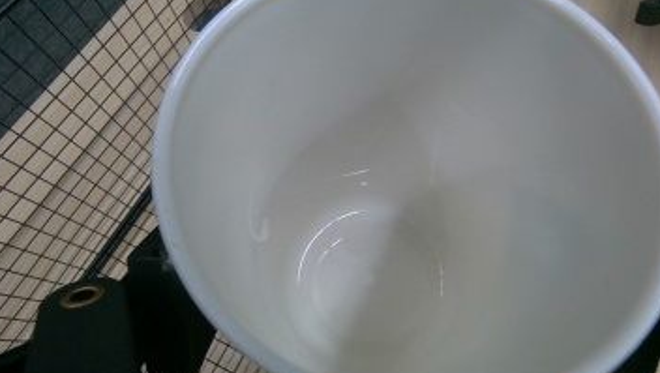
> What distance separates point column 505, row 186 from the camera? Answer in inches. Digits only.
3.3
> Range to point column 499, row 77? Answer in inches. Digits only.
2.8
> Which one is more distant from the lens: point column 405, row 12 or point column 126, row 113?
point column 126, row 113
